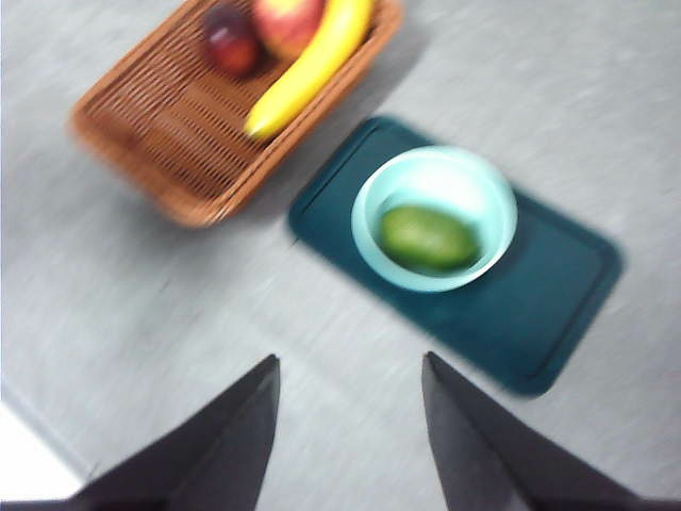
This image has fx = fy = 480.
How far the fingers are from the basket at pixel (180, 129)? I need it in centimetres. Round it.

The basket at pixel (180, 129) sits 43cm from the gripper's fingertips.

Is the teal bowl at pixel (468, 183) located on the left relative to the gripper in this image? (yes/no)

No.

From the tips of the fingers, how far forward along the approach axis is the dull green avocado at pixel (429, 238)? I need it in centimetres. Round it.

The along-axis distance from the fingertips to the dull green avocado at pixel (429, 238) works out to 25cm.

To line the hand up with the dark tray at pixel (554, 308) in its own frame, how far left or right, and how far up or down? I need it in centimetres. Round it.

The alignment correction needed for the dark tray at pixel (554, 308) in the tool frame is 17cm right and 11cm down.

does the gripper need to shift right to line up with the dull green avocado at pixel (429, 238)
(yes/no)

Yes.

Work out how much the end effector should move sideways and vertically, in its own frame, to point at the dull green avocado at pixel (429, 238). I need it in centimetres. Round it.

To center the dull green avocado at pixel (429, 238) on the tool axis, the gripper moves 6cm right and 5cm down.

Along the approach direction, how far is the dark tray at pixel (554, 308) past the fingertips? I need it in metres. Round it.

The approach depth from the fingertips to the dark tray at pixel (554, 308) is about 0.25m.

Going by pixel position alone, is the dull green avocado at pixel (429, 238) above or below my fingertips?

The dull green avocado at pixel (429, 238) appears above the fingertips in the image.

